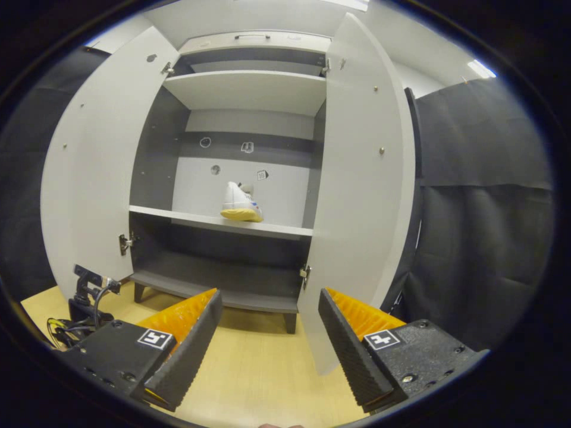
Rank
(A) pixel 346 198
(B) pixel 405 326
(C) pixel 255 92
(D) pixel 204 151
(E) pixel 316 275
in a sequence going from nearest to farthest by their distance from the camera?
(B) pixel 405 326 → (A) pixel 346 198 → (E) pixel 316 275 → (C) pixel 255 92 → (D) pixel 204 151

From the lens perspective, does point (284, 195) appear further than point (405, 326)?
Yes

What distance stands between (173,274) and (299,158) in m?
0.582

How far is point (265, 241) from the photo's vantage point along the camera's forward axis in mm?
619

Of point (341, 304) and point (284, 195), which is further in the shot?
point (284, 195)

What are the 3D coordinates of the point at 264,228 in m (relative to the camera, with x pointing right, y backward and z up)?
(-0.041, -0.382, -0.033)

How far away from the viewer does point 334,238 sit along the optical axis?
0.267 metres

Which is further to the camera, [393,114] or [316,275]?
[316,275]

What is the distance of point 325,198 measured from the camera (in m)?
0.342

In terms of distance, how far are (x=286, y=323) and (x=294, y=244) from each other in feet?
0.951

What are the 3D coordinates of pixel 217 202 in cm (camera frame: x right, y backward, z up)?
(-24.2, -64.6, 4.8)

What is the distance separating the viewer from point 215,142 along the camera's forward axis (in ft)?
2.053

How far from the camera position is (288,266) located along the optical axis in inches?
24.23

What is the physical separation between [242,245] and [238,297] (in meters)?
0.249

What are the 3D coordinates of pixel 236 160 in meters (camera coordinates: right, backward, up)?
(-0.171, -0.636, 0.219)

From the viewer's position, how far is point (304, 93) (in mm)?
469

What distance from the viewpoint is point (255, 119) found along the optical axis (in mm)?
626

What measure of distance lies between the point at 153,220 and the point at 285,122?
59.7 centimetres

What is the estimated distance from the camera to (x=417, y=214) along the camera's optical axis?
0.956 meters

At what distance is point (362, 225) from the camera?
0.636 feet

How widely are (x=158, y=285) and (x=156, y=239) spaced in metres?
0.217

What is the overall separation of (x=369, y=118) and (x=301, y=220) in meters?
0.510

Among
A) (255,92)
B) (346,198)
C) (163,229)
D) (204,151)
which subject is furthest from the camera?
(204,151)
